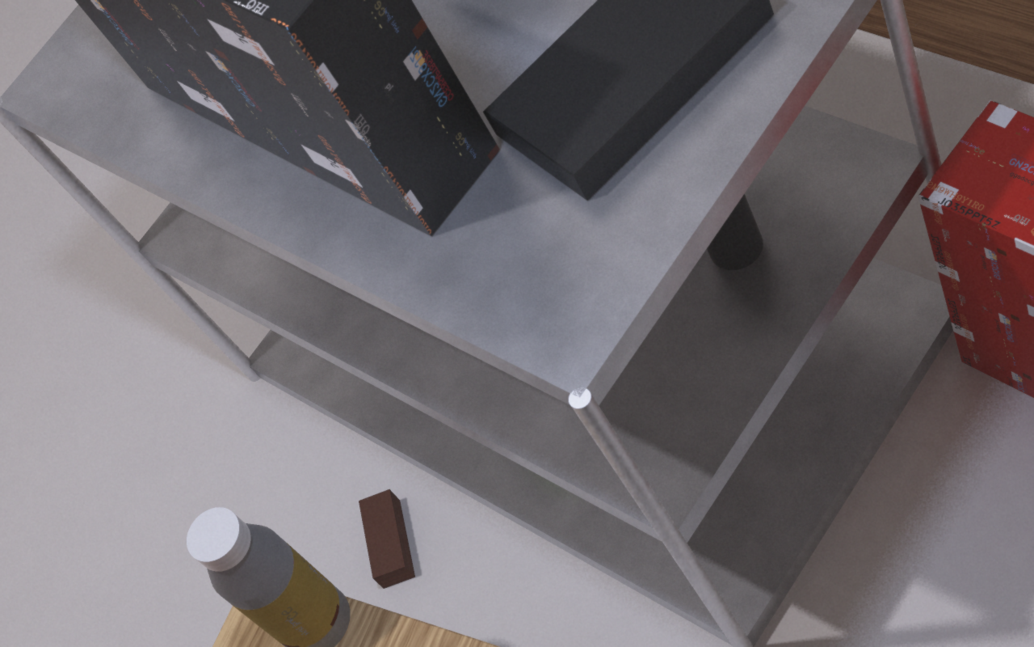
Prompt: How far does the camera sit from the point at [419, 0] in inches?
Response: 35.8

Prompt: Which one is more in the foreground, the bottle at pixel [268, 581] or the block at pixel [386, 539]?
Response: bottle

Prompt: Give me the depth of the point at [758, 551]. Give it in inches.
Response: 40.4

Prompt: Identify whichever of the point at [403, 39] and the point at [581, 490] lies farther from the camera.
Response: point at [581, 490]

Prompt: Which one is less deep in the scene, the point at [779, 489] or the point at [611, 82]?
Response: point at [611, 82]

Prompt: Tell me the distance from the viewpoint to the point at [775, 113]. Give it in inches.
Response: 31.3

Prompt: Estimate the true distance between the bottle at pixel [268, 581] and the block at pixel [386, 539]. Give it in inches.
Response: 8.7

